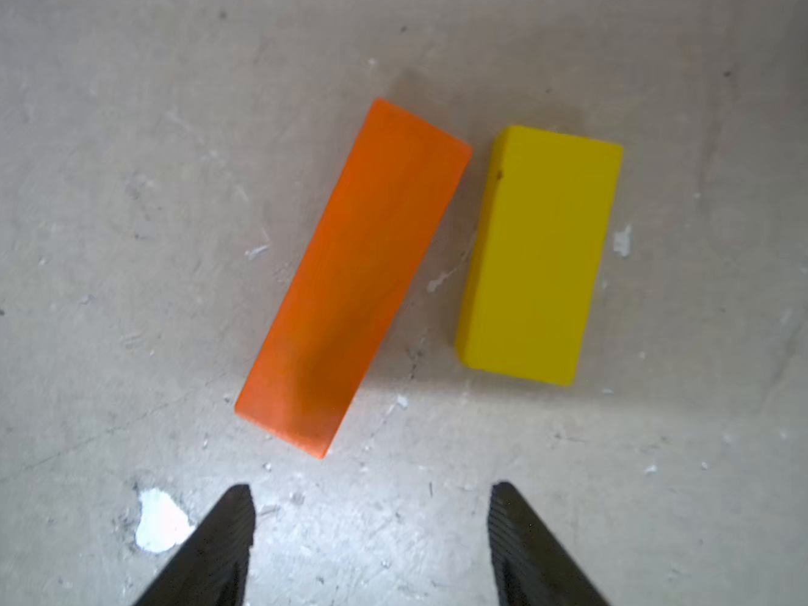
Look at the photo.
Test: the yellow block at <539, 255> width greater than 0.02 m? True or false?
True
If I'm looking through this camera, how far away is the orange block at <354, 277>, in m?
0.111 m
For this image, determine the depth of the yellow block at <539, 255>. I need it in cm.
10.7 cm
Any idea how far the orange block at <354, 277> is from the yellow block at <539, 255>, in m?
0.049 m
